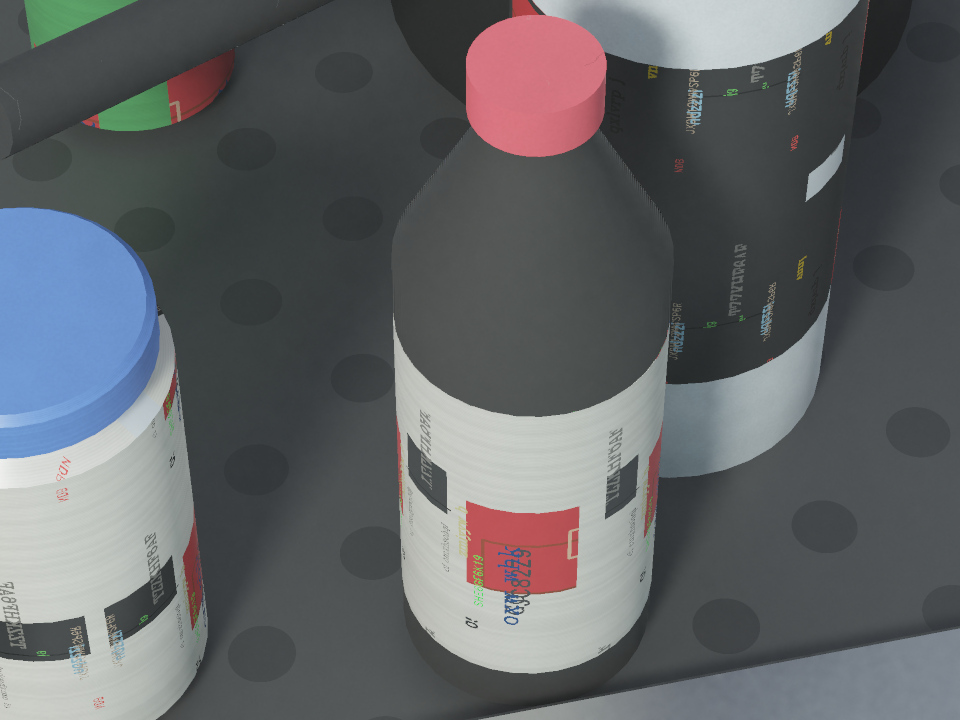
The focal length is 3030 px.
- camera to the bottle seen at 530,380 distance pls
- ~67.6 cm.
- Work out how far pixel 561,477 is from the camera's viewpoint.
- ~70.4 cm.
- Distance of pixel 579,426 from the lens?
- ~69.1 cm.
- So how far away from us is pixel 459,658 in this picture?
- ~76.9 cm.
